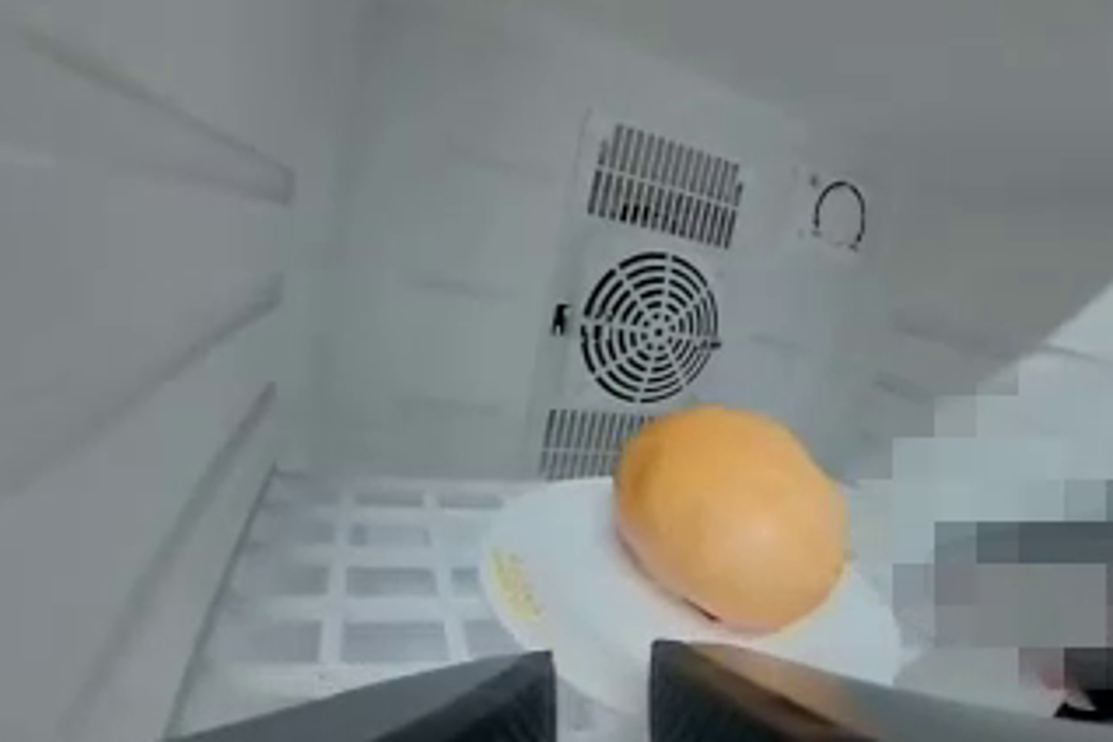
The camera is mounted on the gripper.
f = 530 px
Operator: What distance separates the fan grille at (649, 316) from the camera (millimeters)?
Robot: 265 millimeters.
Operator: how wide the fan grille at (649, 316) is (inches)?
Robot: 3.1 inches.
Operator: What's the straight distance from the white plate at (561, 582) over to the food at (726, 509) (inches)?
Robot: 2.5 inches.
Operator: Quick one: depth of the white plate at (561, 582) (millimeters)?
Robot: 174 millimeters.
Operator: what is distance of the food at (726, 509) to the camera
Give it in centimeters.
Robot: 15.1 centimeters.
